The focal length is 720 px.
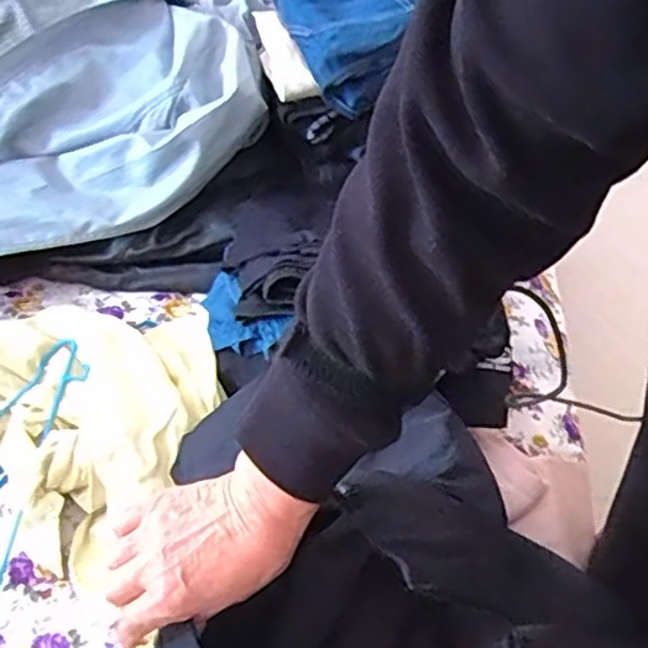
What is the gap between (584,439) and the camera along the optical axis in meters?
0.815

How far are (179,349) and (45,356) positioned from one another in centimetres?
15.1

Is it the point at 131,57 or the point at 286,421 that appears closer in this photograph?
the point at 286,421

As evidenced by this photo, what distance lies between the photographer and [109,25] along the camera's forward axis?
0.962m

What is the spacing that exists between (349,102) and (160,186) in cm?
25.7

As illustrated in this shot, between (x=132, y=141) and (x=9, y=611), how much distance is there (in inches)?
21.76

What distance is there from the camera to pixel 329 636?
523 millimetres

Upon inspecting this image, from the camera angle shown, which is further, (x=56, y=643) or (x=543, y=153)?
(x=56, y=643)

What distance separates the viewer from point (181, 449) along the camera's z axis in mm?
719

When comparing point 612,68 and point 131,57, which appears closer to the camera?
point 612,68

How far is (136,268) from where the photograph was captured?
0.934m

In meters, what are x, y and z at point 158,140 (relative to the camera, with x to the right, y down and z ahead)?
(-0.208, -0.231, 0.903)

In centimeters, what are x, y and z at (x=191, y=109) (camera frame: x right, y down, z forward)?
(-16.8, -27.2, 90.9)

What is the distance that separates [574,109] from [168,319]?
2.309 feet

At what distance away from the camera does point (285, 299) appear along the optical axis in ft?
2.388

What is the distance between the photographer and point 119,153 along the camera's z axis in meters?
0.908

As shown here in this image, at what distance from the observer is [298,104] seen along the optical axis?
3.032ft

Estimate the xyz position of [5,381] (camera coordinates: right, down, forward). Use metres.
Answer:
(-0.351, 0.063, 0.794)

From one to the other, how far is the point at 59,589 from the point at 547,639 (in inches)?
18.17

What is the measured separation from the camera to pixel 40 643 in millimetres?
687

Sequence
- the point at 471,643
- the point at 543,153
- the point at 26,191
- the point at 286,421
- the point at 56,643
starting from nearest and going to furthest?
the point at 543,153
the point at 286,421
the point at 471,643
the point at 56,643
the point at 26,191

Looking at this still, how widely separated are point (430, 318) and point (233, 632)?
287 millimetres

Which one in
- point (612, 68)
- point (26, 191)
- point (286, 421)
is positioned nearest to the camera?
point (612, 68)
